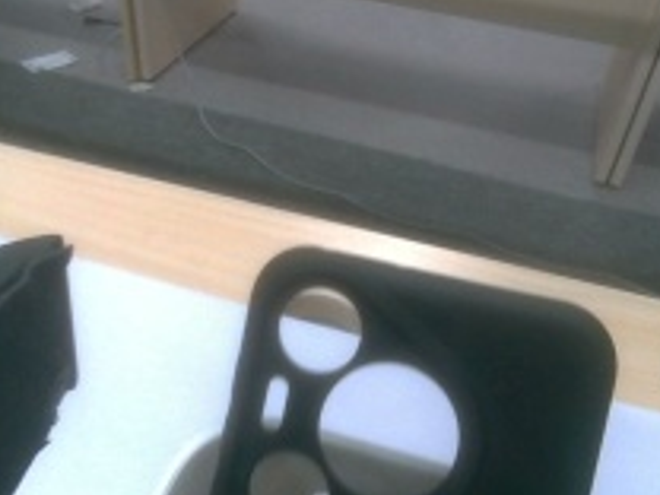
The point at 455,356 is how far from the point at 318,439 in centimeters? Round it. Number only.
3
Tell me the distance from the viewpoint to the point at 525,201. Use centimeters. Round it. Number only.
156
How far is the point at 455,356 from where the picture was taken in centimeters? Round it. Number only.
14
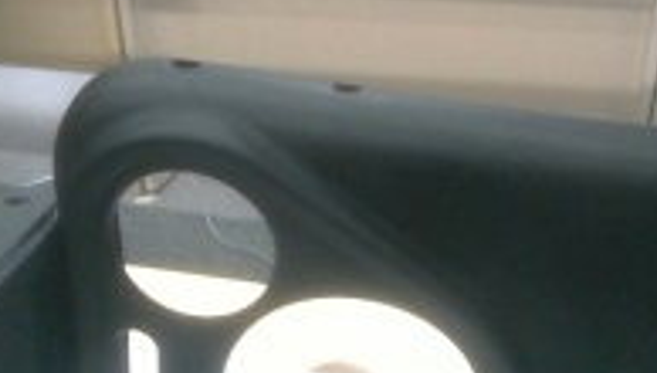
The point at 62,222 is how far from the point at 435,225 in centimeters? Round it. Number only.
4
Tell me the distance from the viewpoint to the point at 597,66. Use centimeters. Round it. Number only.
155
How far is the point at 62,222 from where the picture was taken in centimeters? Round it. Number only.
8
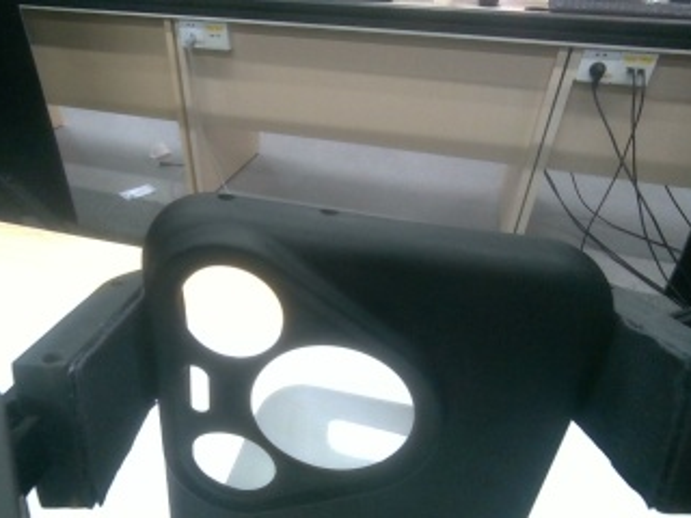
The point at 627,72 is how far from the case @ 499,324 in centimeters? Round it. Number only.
149
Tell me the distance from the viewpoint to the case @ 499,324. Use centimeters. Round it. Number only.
8
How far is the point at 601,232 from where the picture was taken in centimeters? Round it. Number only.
182
